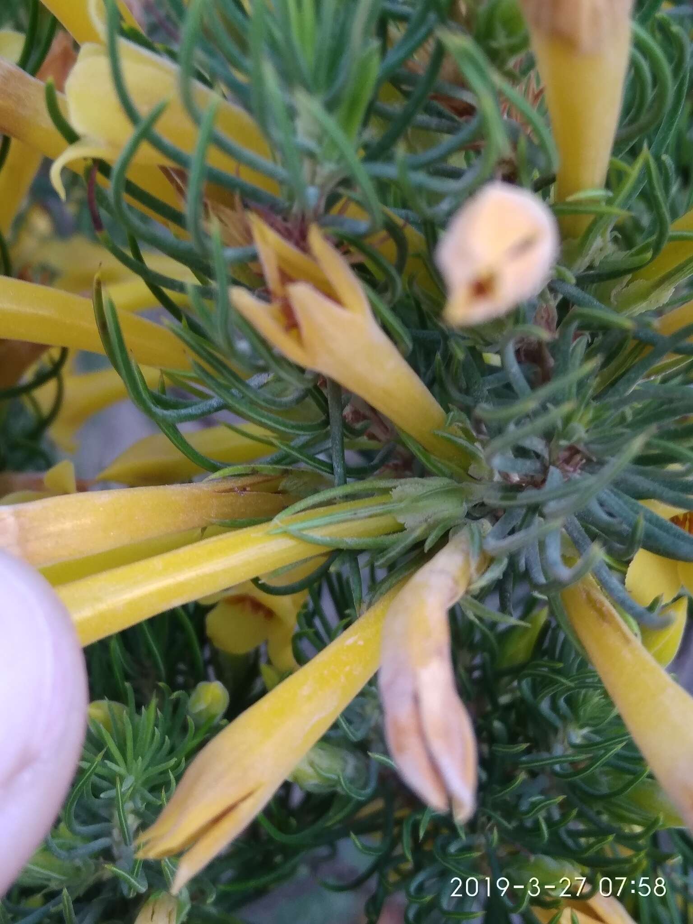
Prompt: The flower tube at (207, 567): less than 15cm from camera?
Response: Yes

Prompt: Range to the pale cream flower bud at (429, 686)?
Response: 6.8cm.

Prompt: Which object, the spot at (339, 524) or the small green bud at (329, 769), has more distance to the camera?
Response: The more distant is the small green bud at (329, 769).

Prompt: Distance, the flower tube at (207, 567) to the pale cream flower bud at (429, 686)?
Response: They're about 2.4cm apart.

